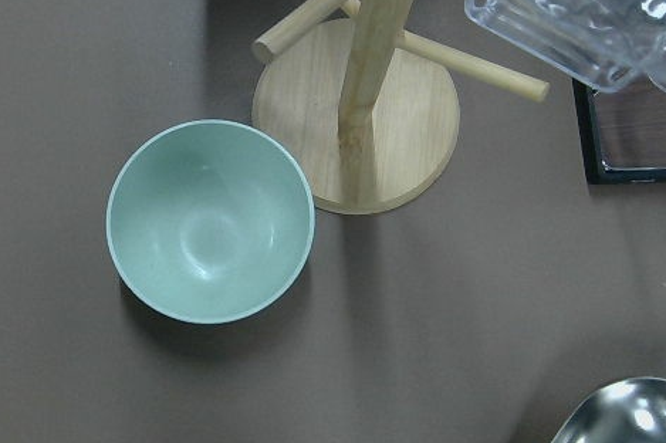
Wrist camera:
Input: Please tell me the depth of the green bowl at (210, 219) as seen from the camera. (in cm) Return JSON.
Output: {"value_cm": 47.7}
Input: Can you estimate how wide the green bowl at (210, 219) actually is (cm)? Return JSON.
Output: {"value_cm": 13.5}
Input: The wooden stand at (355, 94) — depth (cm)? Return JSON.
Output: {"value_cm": 42.7}
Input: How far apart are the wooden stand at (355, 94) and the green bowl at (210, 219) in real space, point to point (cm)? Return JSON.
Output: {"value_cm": 13.6}
